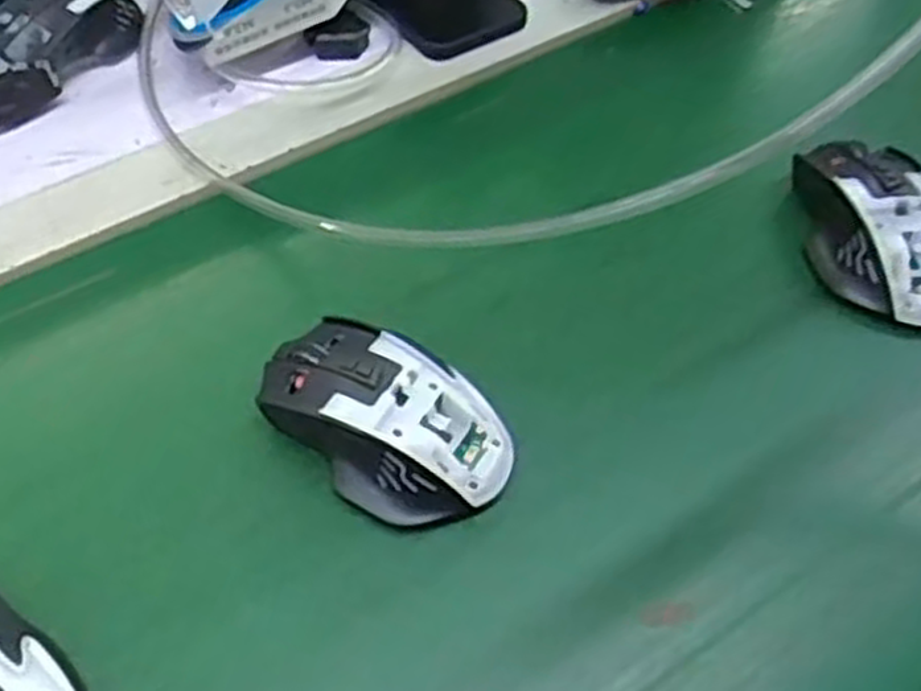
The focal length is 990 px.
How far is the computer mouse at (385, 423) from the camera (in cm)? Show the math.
Edges: (301, 334), (479, 512)
True span ≈ 11.2 cm
Apparent span = sqrt((479 - 301)^2 + (512 - 334)^2) = 252 px
Distance from the camera = focal length * true span / apparent span = 990 * 11.2 / 252 = 44.0 cm
